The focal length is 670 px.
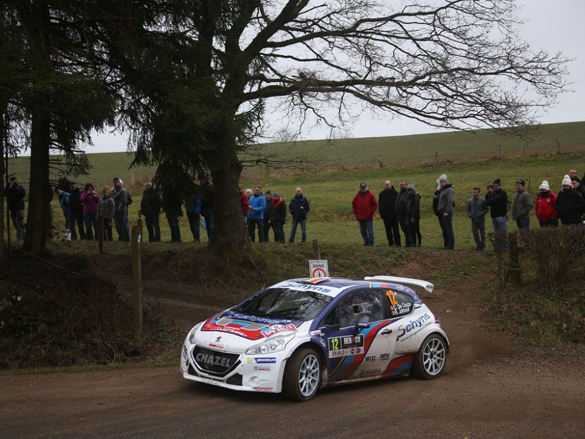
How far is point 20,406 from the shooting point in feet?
27.1

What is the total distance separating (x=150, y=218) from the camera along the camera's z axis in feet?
72.5

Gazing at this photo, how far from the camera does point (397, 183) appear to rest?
39585mm

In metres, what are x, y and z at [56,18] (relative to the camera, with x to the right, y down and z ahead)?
(-4.68, -3.98, 13.25)

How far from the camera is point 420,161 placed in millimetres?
47358

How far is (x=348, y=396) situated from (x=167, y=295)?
7.96 m

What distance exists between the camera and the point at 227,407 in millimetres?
8415

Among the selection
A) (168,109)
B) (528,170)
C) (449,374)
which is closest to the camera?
(449,374)

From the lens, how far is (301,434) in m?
7.45

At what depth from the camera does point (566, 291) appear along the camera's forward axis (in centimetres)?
1479

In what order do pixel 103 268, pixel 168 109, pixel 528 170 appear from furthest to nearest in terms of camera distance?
pixel 528 170 → pixel 103 268 → pixel 168 109

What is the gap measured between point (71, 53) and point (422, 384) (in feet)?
29.6

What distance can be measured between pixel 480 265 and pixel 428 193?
17.2m

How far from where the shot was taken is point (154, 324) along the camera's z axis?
13524 mm

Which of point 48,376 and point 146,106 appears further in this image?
point 146,106

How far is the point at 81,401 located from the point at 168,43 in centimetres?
820

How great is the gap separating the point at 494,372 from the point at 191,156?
754 centimetres

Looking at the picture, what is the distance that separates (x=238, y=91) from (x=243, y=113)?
288 cm

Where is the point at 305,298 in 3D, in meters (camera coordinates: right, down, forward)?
(0.19, 1.19, 10.10)

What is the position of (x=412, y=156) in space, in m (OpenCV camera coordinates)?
(10.09, -5.32, 56.59)

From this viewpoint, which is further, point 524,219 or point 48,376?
point 524,219

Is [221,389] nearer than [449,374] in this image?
Yes

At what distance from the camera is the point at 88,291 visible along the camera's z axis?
12889 mm
